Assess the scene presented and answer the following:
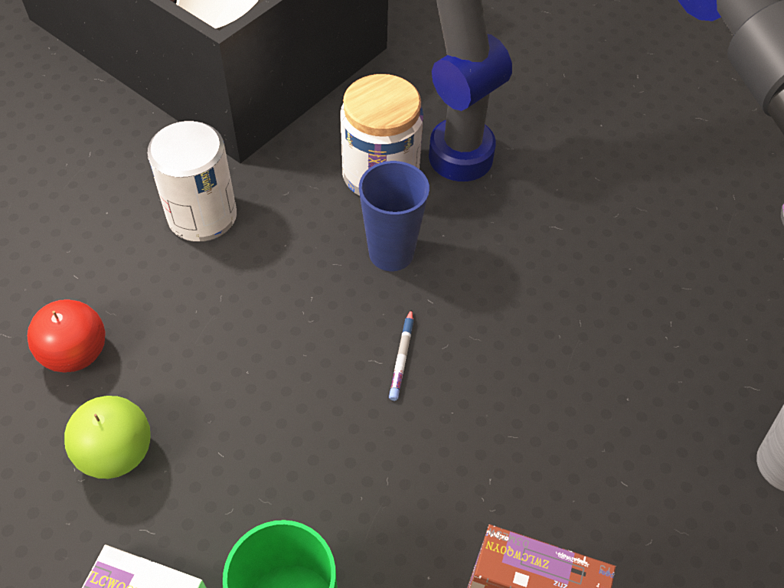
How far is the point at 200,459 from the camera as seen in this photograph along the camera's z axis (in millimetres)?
780

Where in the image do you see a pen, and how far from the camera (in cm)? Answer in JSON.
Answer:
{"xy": [401, 357], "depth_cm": 83.5}

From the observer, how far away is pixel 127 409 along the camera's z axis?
0.743m

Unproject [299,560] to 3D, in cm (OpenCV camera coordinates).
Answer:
(-7.6, 21.9, 71.2)

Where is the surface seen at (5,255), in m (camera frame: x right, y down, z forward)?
(-0.402, -0.040, 0.902)

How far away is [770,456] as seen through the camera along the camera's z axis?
759 millimetres

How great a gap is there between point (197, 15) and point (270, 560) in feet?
2.067

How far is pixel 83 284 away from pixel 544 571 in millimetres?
556

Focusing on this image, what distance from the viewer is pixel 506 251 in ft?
3.021

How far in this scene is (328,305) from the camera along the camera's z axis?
0.877 metres

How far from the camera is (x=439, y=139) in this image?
0.962 m

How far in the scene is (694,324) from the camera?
0.875 m

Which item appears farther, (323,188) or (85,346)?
(323,188)

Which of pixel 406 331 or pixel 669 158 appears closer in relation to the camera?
pixel 406 331

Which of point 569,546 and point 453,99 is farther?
point 453,99

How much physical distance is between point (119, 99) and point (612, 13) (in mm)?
641

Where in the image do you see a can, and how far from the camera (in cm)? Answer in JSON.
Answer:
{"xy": [193, 180], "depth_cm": 83.5}

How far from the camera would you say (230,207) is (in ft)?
2.973

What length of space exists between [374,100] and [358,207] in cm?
12.4
